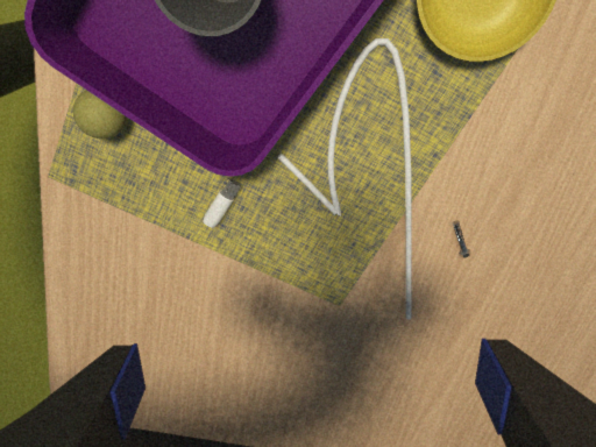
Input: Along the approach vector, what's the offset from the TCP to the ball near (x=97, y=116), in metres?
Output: Roughly 0.25 metres ahead of the tips.
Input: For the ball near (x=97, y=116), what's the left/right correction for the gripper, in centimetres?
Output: Just about 16 centimetres left.
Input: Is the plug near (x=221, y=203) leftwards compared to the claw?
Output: Yep
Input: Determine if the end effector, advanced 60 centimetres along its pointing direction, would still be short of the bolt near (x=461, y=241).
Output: Nope
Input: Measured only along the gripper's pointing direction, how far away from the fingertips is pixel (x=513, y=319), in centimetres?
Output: Still 30 centimetres.
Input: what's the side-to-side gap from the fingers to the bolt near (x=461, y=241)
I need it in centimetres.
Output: It comes to 14 centimetres right.
